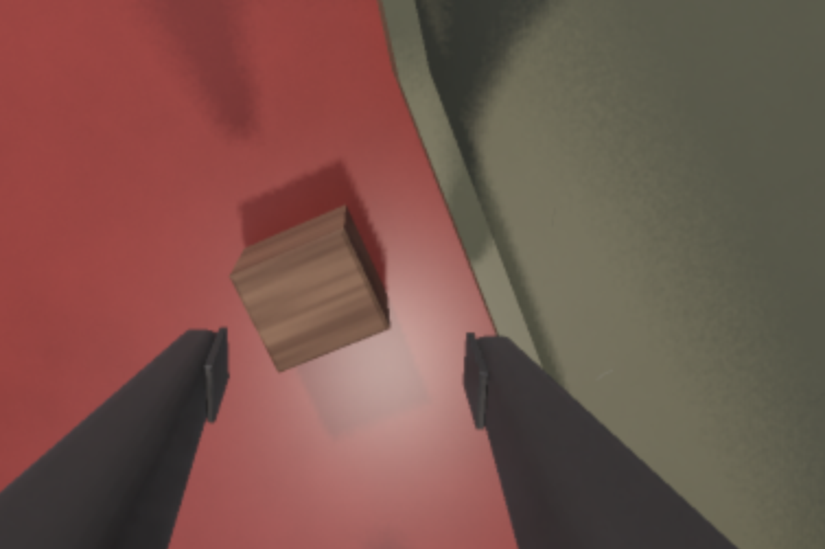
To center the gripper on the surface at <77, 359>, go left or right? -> Left.
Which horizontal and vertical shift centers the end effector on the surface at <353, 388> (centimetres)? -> 0.2 centimeters to the right; 4.8 centimeters down.
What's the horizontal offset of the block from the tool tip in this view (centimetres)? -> 0.9 centimeters to the left.
